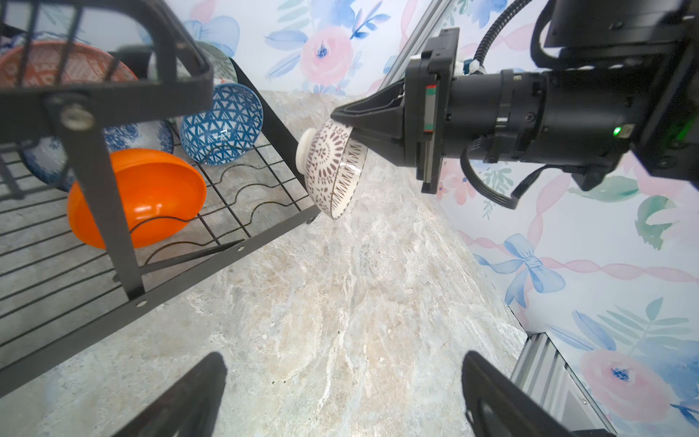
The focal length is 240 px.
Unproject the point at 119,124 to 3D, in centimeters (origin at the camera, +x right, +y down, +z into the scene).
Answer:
(-8.7, -3.7, 9.5)

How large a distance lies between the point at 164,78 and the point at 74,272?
0.876ft

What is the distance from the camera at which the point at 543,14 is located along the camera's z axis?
161 millimetres

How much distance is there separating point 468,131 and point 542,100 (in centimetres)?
4.4

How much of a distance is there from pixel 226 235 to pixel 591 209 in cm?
66.2

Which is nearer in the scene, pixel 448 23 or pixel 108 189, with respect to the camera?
pixel 108 189

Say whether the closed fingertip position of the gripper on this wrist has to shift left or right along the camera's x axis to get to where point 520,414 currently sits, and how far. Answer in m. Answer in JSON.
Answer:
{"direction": "right", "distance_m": 0.047}

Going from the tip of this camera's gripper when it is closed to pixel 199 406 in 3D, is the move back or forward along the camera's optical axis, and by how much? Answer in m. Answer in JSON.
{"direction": "back", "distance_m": 0.017}

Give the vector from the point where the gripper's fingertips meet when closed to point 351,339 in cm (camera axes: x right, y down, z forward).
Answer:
(1.1, 10.3, 25.7)

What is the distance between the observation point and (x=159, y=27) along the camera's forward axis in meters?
0.085

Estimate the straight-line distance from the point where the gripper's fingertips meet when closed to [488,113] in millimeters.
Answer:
173

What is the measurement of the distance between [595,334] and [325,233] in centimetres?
61.8

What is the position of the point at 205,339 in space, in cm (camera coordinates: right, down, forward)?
(-15.4, 11.9, 27.2)

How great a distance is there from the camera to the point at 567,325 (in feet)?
1.824

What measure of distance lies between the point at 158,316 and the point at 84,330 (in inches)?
2.98

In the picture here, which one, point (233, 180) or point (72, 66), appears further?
point (233, 180)

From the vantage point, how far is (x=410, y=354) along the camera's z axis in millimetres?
387

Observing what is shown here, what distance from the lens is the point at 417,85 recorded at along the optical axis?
16.0cm

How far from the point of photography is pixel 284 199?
1.275ft

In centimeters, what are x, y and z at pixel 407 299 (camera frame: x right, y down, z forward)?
(11.3, 12.4, 43.6)

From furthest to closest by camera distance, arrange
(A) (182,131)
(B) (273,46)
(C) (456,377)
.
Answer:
1. (B) (273,46)
2. (C) (456,377)
3. (A) (182,131)

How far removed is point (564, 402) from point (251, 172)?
0.747 meters

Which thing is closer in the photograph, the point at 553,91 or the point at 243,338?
the point at 553,91

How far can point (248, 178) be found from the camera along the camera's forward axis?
37.7cm

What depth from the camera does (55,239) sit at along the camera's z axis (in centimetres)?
25.0

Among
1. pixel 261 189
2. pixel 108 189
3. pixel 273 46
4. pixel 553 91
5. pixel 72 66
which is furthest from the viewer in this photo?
pixel 273 46

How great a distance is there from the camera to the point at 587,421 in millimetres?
513
